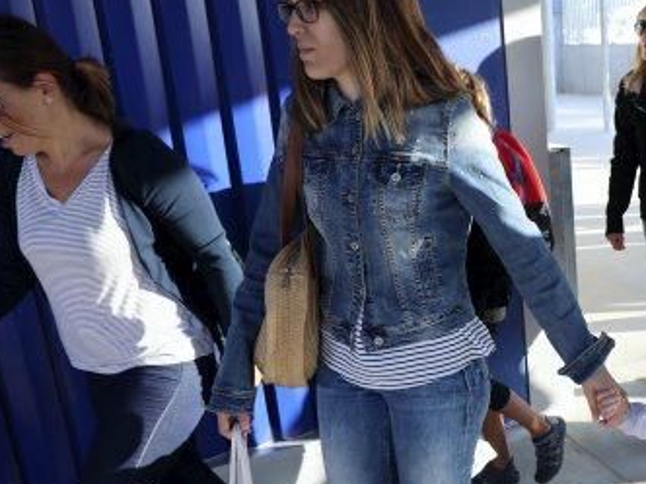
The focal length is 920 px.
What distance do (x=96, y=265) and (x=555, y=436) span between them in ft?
5.81

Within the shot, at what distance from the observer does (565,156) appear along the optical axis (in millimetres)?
4150

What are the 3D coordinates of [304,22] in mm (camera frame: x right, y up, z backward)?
(-27, 432, -1913)

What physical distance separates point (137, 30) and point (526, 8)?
1.51 m

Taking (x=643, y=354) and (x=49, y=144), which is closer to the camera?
(x=49, y=144)

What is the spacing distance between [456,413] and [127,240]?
3.30 feet

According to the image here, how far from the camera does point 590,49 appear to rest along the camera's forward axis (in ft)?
64.4

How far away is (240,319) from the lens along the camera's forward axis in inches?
90.1

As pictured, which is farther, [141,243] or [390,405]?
[141,243]

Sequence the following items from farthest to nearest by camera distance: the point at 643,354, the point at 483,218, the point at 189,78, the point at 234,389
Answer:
the point at 643,354
the point at 189,78
the point at 234,389
the point at 483,218

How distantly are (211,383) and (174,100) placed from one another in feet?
3.80

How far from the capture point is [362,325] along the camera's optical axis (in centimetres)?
204

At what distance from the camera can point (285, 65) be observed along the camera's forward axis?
362cm

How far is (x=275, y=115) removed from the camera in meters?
3.64

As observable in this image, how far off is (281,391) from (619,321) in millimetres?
2622

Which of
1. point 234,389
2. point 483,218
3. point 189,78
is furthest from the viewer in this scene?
point 189,78

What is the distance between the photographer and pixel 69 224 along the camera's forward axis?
2514 mm

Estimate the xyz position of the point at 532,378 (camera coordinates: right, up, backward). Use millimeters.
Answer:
(938, -612, -4042)

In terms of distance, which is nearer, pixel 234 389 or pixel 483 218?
pixel 483 218

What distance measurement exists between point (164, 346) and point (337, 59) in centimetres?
102

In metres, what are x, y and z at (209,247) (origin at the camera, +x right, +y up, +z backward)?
(-0.29, -0.02, -2.57)

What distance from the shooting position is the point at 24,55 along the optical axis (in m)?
2.45

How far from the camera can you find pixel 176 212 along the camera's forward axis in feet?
8.30
